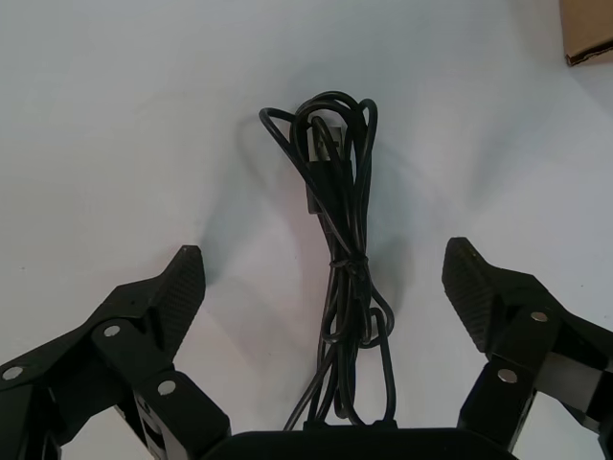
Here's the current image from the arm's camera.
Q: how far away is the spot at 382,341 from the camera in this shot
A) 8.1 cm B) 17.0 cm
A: B)
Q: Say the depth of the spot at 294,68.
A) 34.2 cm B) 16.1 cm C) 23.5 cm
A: B)
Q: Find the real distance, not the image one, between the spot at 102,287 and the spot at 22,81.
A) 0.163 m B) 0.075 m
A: B)
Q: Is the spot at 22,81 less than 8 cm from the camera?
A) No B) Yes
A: A)
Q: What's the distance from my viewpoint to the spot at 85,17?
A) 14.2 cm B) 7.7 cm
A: A)
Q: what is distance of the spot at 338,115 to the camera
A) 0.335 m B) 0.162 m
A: B)
